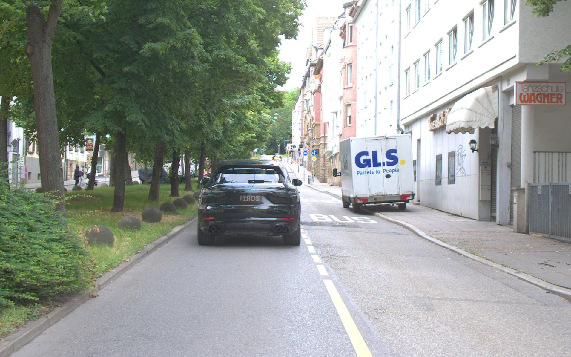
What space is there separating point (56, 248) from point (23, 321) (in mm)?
1257

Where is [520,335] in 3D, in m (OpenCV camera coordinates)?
(2.24, 1.48, 9.74)

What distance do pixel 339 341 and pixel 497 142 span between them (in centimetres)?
2210

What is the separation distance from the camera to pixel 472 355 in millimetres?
8444

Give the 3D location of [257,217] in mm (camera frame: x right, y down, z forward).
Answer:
(-505, 695, 18328)

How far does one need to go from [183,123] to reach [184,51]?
5.50m

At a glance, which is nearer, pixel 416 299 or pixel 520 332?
pixel 520 332

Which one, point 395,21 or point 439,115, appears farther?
point 395,21

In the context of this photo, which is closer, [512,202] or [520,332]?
[520,332]

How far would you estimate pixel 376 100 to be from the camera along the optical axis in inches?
2651

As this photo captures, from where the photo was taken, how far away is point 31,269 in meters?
9.32

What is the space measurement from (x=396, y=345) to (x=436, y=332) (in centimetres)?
94

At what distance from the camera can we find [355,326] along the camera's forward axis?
388 inches

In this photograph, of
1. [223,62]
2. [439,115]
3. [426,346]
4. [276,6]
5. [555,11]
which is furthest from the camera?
[439,115]

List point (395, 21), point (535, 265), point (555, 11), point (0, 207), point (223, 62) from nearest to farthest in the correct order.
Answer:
1. point (0, 207)
2. point (535, 265)
3. point (555, 11)
4. point (223, 62)
5. point (395, 21)

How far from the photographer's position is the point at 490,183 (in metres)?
30.0

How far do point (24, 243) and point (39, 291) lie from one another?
472 mm

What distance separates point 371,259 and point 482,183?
45.1 ft

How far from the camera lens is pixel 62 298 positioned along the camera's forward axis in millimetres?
9899

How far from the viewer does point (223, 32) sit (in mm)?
28194

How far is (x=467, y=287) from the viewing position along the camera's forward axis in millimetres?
14224

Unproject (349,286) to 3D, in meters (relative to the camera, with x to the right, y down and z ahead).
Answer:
(0.85, 1.41, 13.53)

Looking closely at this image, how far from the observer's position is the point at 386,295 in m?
12.7
